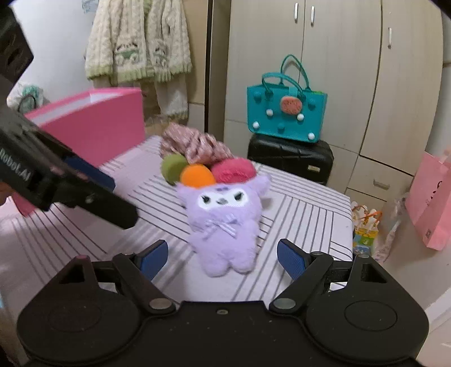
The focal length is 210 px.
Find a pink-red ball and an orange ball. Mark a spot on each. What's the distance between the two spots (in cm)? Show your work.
Pink-red ball: at (232, 169), depth ≈ 25.2 cm
Orange ball: at (197, 175), depth ≈ 24.0 cm
Gap in the image plane ≈ 4.1 cm
Depth gap = 25.2 − 24.0 = 1.2 cm
Distance = √(gap in the image plane² + depth gap²) = √(4.1² + 1.2²) = 4.3 cm
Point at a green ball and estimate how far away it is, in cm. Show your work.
Position in the image: (172, 167)
Edge pixels: (165, 180), (180, 154)
Span in the image = √((180 − 165)² + (180 − 154)²) = 30 px
Actual span ≈ 3.9 cm
Depth = focal length × actual span ÷ span in the image = 210 × 3.9 ÷ 30 = 27.3 cm
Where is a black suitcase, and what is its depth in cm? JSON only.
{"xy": [289, 156], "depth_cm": 75.3}
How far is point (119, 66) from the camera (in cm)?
73.5
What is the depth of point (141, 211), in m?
0.231
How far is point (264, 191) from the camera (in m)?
0.214
